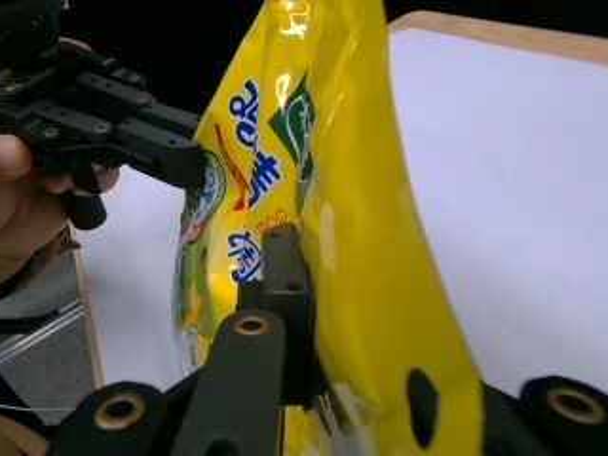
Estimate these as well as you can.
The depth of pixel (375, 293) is 0.067 m.
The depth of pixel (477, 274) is 0.280 m.
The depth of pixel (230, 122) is 0.155 m.
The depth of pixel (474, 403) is 0.057 m.
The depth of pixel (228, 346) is 0.066 m.
